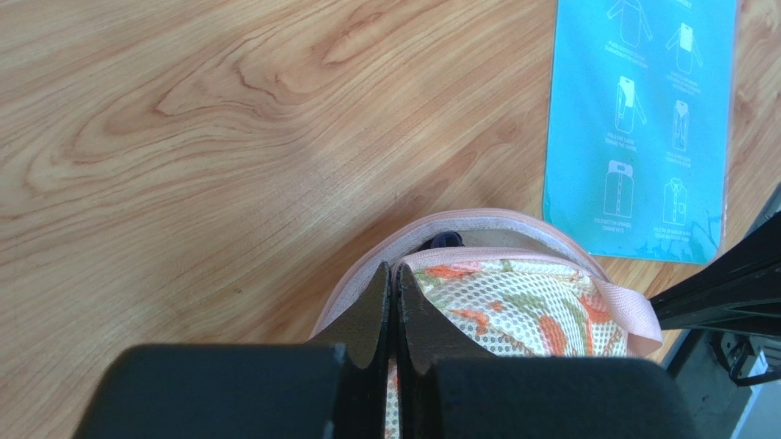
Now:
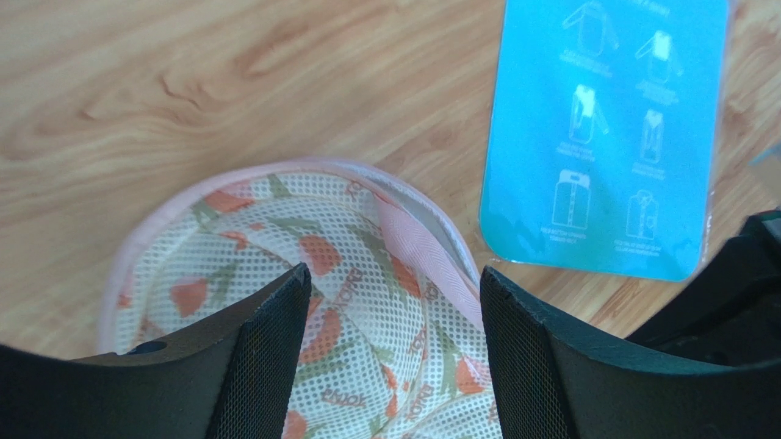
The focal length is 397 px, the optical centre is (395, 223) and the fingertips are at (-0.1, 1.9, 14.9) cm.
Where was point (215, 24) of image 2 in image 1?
[290, 6]
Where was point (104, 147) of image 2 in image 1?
[178, 147]
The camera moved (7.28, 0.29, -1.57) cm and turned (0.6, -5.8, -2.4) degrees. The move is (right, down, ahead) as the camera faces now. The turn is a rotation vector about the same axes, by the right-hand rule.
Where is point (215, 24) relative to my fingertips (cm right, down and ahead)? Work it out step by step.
In image 1: (290, 6)
Lens distortion: small
Without the rotation = (290, 6) rotated by (-0.6, 5.8, 2.4) degrees = (341, 12)
Parallax in x = 341 − 215 = 126 px
Pixels from centre = 341 − 395 = -54 px
Depth = (focal length × move right − pixels from centre × move ahead) ÷ parallax = (397 × 7.28 − (-54) × (-1.57)) ÷ 126 = (2890.16 − 84.78) ÷ 126 = 2805.38 ÷ 126 = 22.3 cm
Right of the camera ≈ -10.3 cm
Down from the camera ≈ -11.3 cm
Offset = (right, down, depth) − fingertips = (-10.3, -11.3, 22.3) − (-0.1, 1.9, 14.9) = (-10.2, -13.2, 7.4) cm
Would the fingertips close on that exact spot? no
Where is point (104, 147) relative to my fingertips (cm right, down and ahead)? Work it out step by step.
In image 1: (178, 147)
Lens distortion: small
Without the rotation = (178, 147) rotated by (-0.6, 5.8, 2.4) degrees = (231, 147)
Parallax in x = 231 − 104 = 127 px
Pixels from centre = 231 − 395 = -164 px
Depth = (focal length × move right − pixels from centre × move ahead) ÷ parallax = (397 × 7.28 − (-164) × (-1.57)) ÷ 127 = (2890.16 − 257.48) ÷ 127 = 2632.68 ÷ 127 = 20.7 cm
Right of the camera ≈ -15.4 cm
Down from the camera ≈ -4.0 cm
Offset = (right, down, depth) − fingertips = (-15.4, -4.0, 20.7) − (-0.1, 1.9, 14.9) = (-15.3, -5.9, 5.8) cm
Would the fingertips close on that exact spot? no
